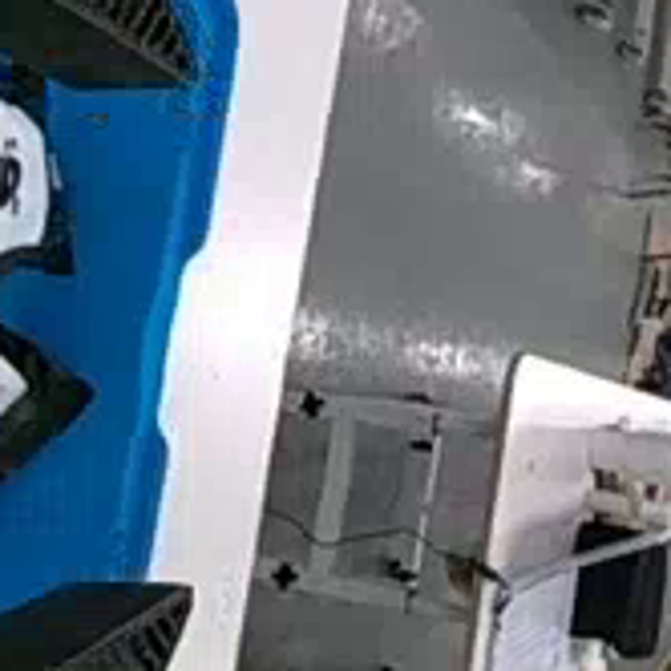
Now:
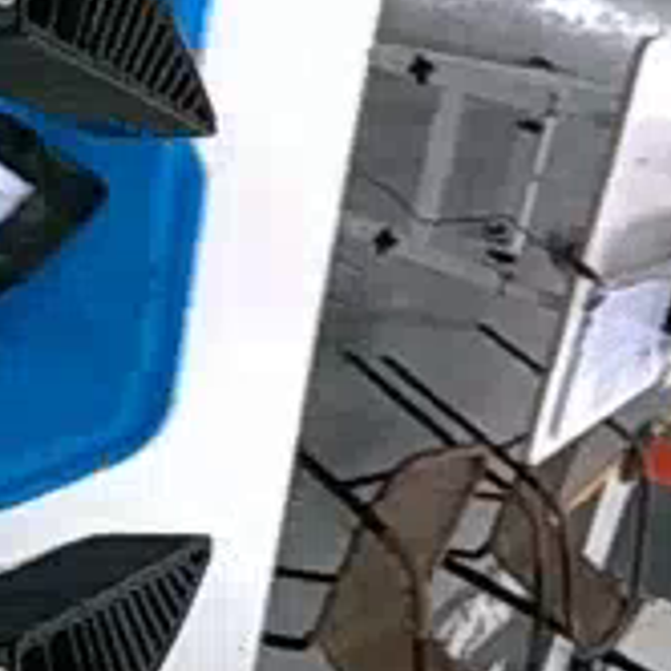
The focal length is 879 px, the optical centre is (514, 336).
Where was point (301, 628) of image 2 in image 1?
out of view
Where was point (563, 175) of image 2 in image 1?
[455, 491]
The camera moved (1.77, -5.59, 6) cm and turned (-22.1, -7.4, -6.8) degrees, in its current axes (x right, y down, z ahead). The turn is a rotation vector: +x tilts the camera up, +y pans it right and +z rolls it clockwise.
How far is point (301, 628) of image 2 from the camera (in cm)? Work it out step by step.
Match in image 1: out of view, so can't triangulate
Depth by eye ≈ 232.2 cm
